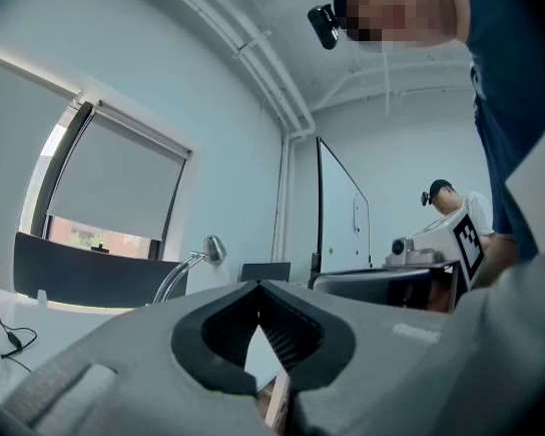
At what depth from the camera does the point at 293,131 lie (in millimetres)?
1950

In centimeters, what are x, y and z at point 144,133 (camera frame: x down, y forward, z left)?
(-53.0, 69.1, 81.1)

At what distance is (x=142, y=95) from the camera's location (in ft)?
1.733

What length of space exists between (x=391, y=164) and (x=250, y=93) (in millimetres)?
1879

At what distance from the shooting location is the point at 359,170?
1715 millimetres

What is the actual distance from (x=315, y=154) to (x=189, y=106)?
5.450 ft

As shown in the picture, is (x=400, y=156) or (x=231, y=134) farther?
(x=400, y=156)

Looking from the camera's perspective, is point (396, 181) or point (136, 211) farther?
point (396, 181)

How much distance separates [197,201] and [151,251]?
1.568 ft

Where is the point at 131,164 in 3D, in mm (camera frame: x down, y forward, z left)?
(-309, 662, 842)

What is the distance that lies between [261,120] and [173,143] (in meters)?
1.104

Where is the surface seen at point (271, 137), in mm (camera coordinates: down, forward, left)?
(-1008, 1751, -2)

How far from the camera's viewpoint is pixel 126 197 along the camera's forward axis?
65.5 cm

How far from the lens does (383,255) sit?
138.7 cm

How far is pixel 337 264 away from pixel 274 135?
1709 mm

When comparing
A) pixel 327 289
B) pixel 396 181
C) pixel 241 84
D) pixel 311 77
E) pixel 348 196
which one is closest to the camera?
pixel 327 289

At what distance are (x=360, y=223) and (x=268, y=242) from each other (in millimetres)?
906

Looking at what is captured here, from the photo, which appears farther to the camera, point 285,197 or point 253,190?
point 285,197

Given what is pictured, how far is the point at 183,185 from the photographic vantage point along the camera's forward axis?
3.027 ft

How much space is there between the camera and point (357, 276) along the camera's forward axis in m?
0.098

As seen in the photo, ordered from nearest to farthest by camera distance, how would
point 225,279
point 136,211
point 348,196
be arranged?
point 136,211, point 348,196, point 225,279

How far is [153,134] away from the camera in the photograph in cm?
74.5

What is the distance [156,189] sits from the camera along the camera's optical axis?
81.9 centimetres
